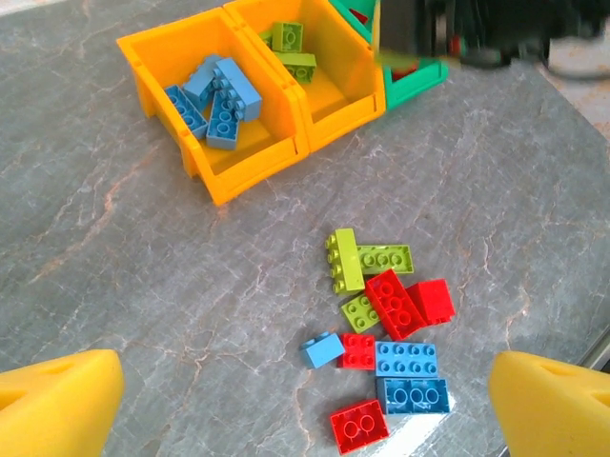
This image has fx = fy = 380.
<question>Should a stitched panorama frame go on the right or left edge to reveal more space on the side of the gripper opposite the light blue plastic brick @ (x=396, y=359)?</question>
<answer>Left</answer>
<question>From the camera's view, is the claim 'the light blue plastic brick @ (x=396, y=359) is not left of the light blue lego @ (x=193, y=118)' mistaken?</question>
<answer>No</answer>
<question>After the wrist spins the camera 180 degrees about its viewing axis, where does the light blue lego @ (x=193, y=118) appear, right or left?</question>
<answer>Right</answer>
